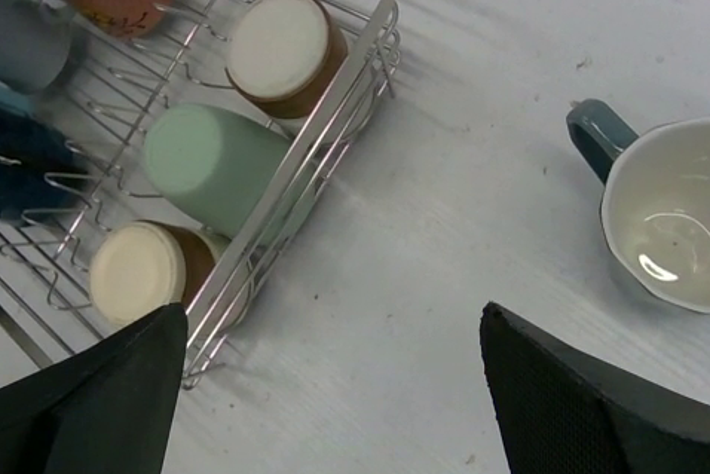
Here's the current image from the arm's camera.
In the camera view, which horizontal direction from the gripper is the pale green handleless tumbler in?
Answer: Left
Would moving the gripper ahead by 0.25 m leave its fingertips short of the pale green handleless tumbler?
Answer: Nope
